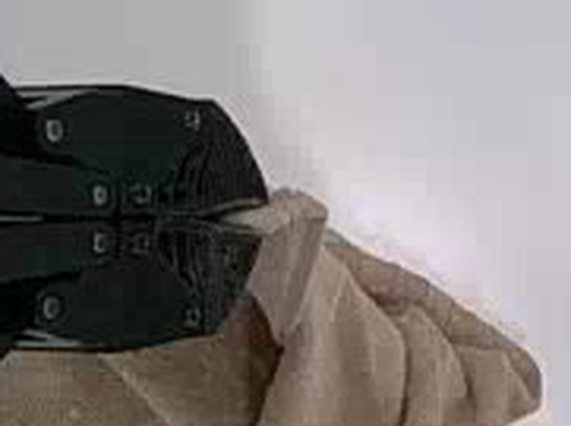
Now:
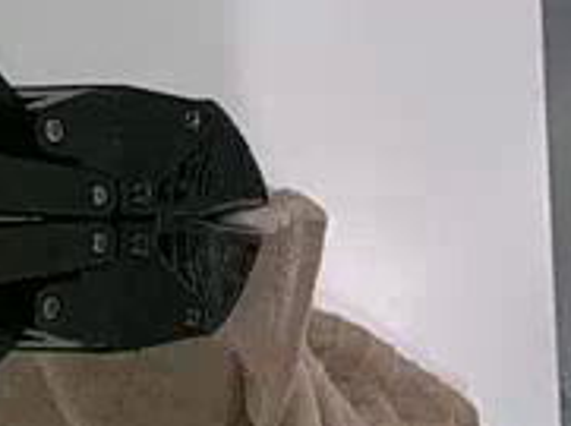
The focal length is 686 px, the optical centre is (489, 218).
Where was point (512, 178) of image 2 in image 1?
out of view
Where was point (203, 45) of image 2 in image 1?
out of view
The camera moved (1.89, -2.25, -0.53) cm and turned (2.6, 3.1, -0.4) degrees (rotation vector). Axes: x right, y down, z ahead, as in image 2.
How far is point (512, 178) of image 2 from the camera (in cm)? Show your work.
In image 1: out of view, so can't triangulate
Depth by eye ≈ 59.5 cm
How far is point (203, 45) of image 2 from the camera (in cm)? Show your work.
In image 1: out of view, so can't triangulate
Depth by eye ≈ 36.0 cm
